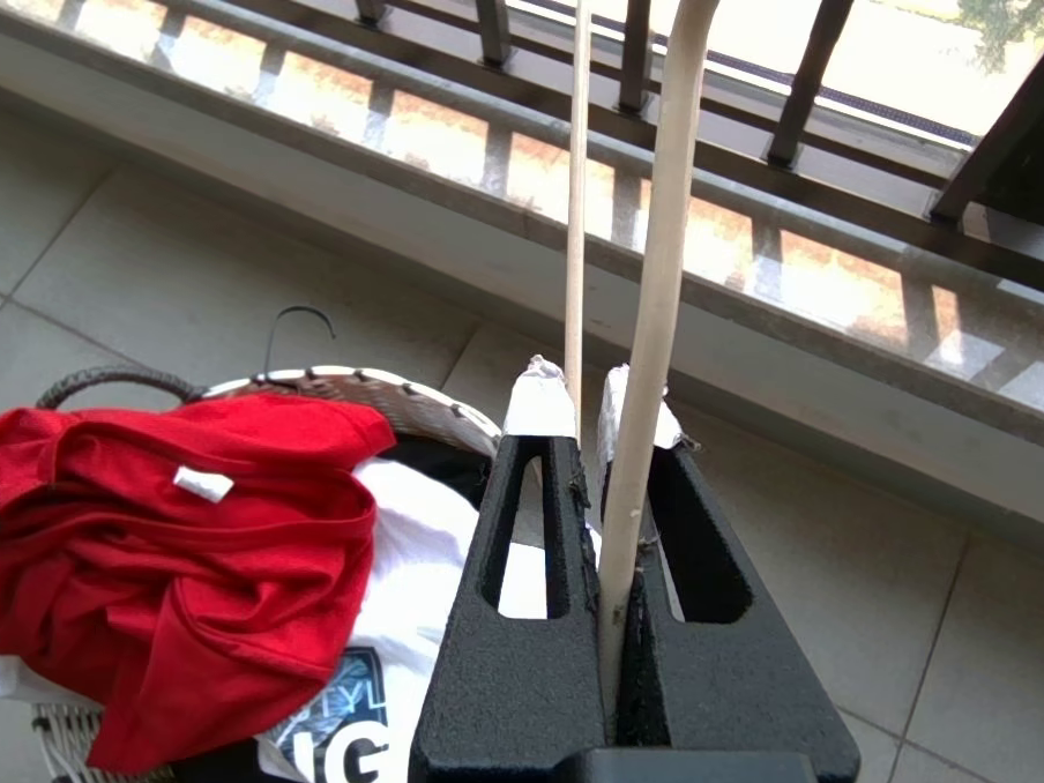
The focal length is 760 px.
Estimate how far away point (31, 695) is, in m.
0.478
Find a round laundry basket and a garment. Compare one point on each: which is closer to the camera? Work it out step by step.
Round laundry basket: pixel (418, 408), depth ≈ 52.3 cm
Garment: pixel (166, 593), depth ≈ 43.0 cm
Compare the depths: 43.0 < 52.3
Closer to the camera: garment
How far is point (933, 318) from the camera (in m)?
0.566
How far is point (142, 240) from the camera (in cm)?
99.2
